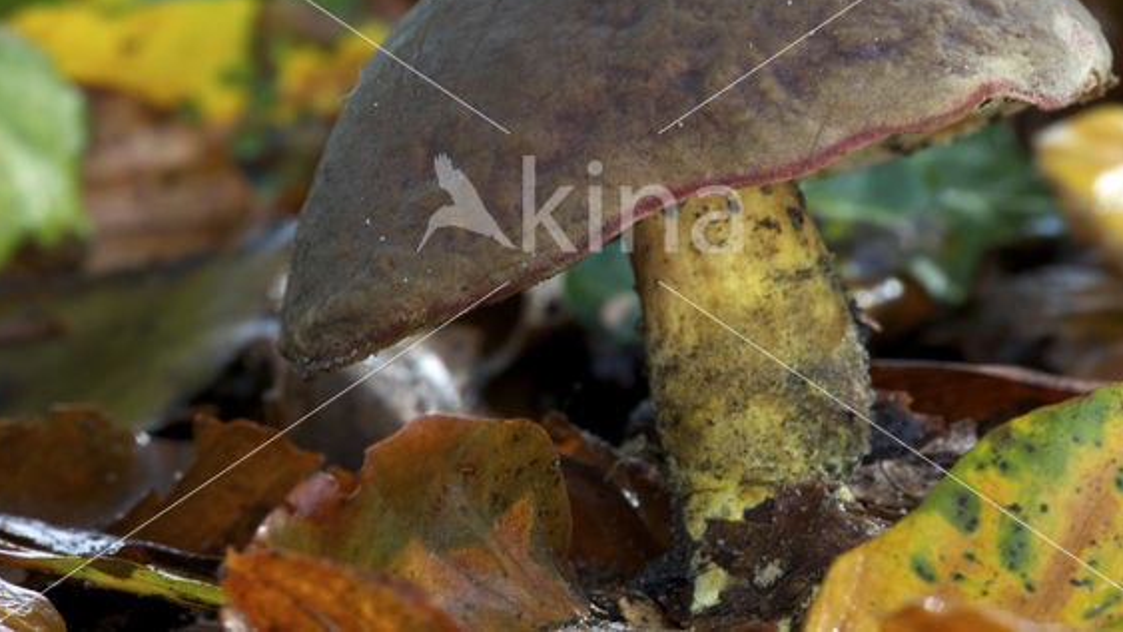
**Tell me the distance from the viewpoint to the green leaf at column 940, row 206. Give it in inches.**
10.3

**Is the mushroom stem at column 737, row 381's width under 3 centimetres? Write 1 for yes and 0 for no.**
1

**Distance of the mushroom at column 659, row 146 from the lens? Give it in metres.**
0.154

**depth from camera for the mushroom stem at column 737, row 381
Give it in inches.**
6.8

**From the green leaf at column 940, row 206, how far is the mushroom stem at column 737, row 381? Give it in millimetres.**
96

